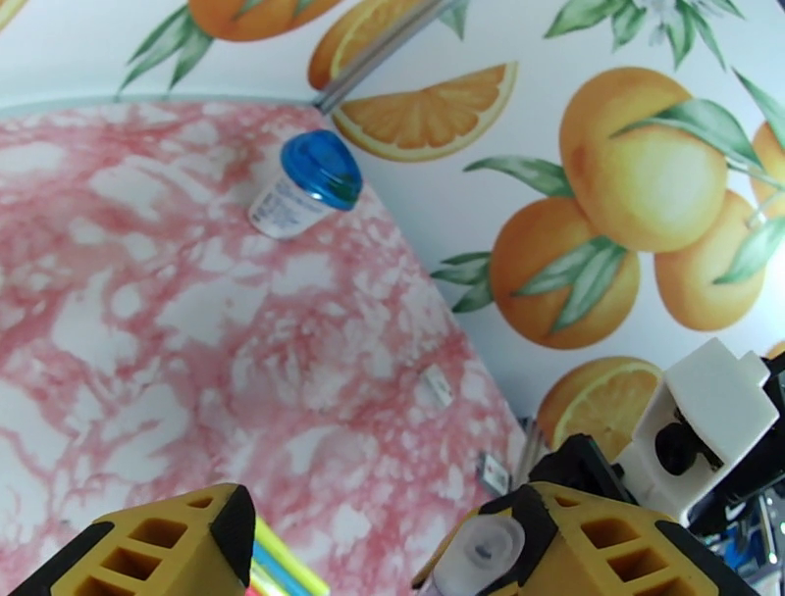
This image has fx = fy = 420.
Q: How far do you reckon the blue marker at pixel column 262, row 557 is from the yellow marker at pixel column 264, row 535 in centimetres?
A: 1.8
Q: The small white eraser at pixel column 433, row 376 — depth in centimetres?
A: 54.1
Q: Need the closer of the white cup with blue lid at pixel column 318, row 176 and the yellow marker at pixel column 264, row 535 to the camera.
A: yellow marker
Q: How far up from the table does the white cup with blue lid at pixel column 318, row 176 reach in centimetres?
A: 11.3
